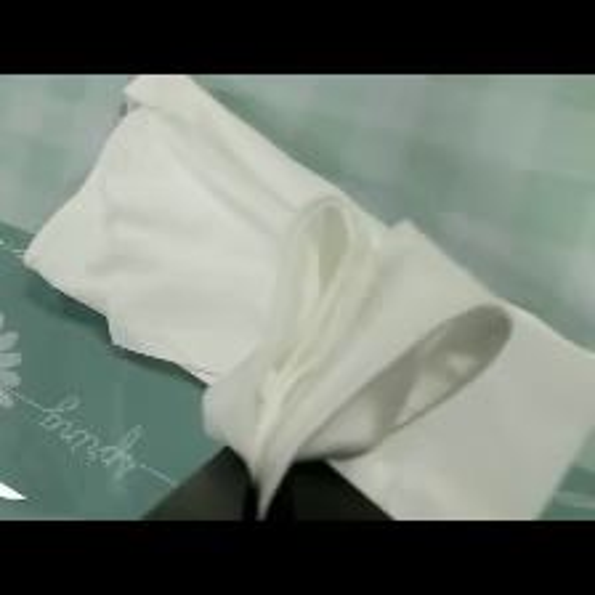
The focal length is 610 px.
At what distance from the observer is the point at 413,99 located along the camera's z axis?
0.408 m

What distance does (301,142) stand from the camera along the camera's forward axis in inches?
17.16

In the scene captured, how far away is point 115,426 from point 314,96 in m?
0.294

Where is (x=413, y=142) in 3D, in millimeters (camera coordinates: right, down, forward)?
(103, -126, 406)

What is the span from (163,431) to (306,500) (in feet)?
1.116

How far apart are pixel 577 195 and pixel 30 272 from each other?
1.408 ft

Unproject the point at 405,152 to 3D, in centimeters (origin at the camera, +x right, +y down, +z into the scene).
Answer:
(9.8, -12.0, 40.8)

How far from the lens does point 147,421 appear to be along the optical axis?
0.477 m

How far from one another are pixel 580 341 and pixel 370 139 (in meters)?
0.187

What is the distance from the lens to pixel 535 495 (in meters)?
0.362

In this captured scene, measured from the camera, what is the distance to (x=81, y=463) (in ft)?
1.649

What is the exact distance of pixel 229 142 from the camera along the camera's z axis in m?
0.451

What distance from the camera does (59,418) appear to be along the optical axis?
51.4cm

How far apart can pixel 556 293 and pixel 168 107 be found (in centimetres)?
31.2

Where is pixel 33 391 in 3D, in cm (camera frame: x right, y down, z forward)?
(-19.5, 5.2, 52.9)

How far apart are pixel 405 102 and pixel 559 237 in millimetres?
135

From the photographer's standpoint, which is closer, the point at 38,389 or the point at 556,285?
the point at 556,285

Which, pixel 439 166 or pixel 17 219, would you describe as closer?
pixel 439 166

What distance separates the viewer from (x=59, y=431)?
51.3 centimetres

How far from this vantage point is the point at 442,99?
40.1 cm
